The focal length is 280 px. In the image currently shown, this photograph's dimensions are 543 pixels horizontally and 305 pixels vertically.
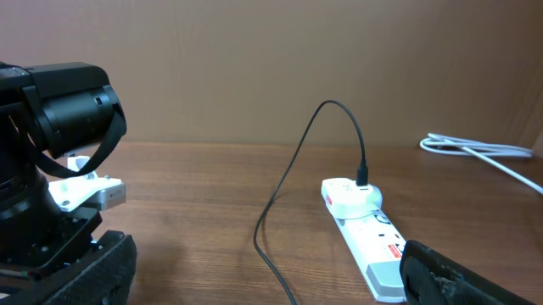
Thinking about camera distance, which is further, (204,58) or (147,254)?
(204,58)

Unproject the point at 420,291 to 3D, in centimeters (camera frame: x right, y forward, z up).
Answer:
(4.6, 8.4, -4.3)

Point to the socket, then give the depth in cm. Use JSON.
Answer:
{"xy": [365, 229], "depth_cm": 34.4}

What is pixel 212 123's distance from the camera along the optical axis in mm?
636

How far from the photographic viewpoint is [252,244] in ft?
1.164

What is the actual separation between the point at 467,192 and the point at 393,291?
11.63 inches

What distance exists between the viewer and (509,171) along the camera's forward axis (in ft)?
1.657

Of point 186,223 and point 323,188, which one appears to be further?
point 323,188

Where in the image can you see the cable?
(271,201)

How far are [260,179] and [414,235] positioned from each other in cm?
25.9

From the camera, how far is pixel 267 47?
557 millimetres

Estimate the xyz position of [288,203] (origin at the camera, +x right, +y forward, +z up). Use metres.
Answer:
(0.032, 0.435, -0.082)

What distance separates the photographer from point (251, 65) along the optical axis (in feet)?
1.887

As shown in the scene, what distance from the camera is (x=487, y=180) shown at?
0.498 m

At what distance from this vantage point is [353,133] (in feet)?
2.060

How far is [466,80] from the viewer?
562 mm

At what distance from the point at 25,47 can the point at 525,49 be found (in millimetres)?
1019

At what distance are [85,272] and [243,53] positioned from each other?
54.8cm

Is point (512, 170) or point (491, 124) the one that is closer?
point (512, 170)
